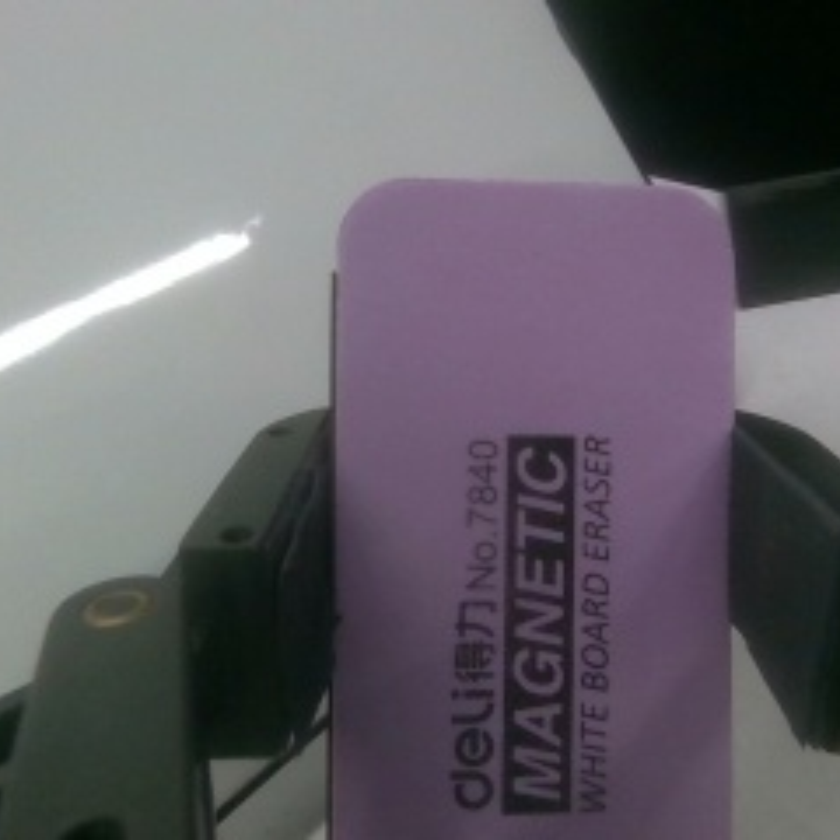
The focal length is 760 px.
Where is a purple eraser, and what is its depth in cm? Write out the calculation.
Position in the image: (537, 341)
Endpoints: (339, 510), (727, 513)
Size in the image = √((727 - 339)² + (513 - 510)²) = 388 px
Real size ≈ 4.3 cm
Distance = focal length · real size / size in the image = 760 · 4.3 / 388 = 8.4 cm
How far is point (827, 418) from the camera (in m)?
0.311
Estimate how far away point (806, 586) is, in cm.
7.0
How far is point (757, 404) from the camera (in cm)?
32.2
